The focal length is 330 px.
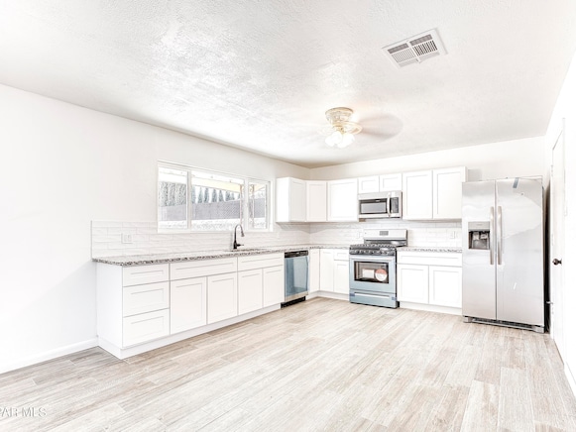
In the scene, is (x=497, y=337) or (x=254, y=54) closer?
(x=254, y=54)

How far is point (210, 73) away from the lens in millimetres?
2624

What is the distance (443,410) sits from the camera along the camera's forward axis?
2147 mm

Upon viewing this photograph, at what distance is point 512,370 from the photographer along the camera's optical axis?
2.74 m

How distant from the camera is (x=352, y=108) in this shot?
3.33 meters

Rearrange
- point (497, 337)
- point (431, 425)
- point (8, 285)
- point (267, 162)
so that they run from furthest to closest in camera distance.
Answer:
point (267, 162)
point (497, 337)
point (8, 285)
point (431, 425)

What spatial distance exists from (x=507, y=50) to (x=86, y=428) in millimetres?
3669

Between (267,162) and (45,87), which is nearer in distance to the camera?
(45,87)

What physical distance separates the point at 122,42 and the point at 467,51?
92.2 inches

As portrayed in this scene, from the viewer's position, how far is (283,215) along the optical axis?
570cm

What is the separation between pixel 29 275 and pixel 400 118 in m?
3.99

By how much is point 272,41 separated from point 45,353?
3.33 m

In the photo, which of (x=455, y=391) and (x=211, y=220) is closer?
(x=455, y=391)

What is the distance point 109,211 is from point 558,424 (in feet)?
13.5

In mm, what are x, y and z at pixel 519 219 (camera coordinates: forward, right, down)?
(3867, 2774, 41)

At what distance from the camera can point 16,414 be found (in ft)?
7.14

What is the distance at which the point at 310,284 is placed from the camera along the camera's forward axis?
554 cm

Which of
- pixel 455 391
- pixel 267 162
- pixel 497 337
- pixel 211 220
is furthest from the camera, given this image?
pixel 267 162

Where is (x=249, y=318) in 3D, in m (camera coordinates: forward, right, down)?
(4.36, -0.51, 1.36)

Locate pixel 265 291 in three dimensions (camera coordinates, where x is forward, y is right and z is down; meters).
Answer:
(4.54, -0.31, 1.05)

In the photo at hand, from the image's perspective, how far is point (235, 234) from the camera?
4779mm

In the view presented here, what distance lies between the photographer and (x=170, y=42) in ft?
7.13

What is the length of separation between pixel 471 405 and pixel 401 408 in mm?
490
